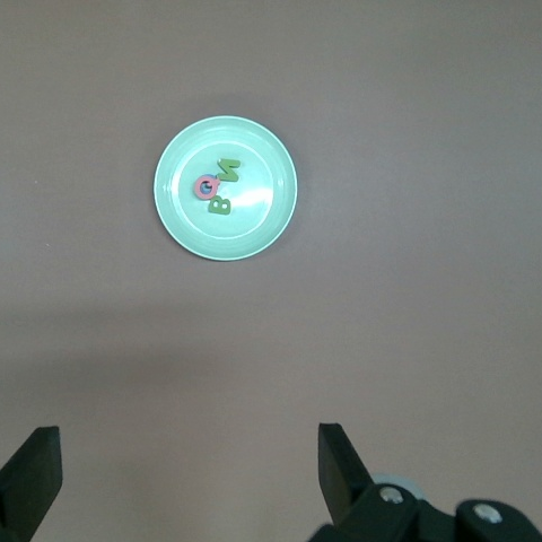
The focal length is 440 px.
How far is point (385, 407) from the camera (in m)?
0.650
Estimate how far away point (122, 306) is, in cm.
64.0
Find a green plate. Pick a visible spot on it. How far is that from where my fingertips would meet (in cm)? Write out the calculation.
Where the fingertips would meet: pixel (189, 431), depth: about 16.4 cm
Green plate: pixel (224, 189), depth: about 62.2 cm
Forward = object depth - fingertip depth = 62.2 - 16.4 = 45.8 cm
Right of the fingertips: about 1.9 cm
Down from the fingertips: about -17.9 cm
Distance = sqrt(forward^2 + right^2 + down^2) = sqrt(45.8^2 + 1.9^2 + (-17.9)^2) = 49.2 cm
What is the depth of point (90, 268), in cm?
63.6
